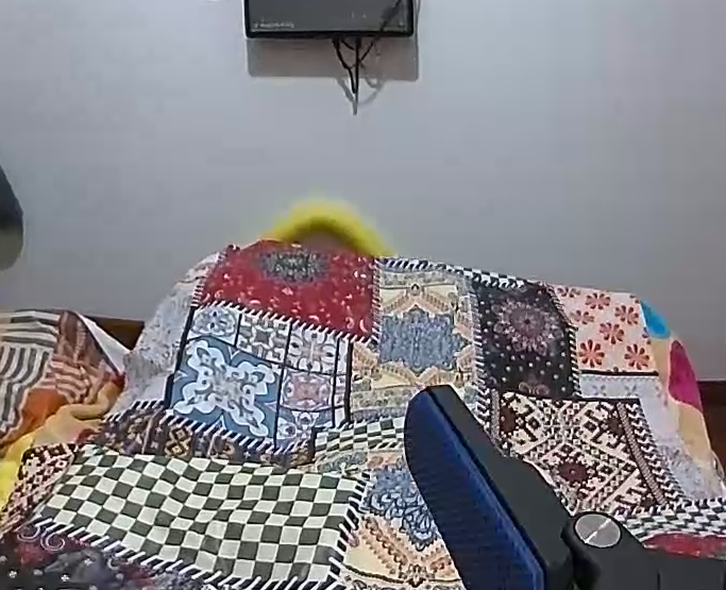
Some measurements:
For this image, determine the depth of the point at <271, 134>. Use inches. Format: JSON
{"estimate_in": 63.3}
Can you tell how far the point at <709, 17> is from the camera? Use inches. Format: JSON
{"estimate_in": 56.4}
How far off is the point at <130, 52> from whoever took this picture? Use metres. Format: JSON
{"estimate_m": 1.536}
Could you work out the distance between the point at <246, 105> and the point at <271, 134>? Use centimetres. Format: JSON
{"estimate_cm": 9.7}
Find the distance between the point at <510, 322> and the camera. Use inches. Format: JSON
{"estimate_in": 36.1}
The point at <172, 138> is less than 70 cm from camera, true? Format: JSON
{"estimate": false}
